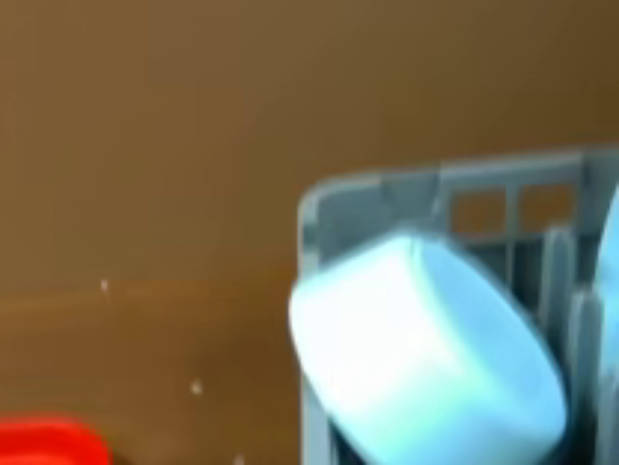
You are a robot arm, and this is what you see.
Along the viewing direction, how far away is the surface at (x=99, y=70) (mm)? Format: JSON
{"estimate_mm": 577}

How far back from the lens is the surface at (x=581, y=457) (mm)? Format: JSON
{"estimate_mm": 429}

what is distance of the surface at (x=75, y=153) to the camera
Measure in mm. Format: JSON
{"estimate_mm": 601}

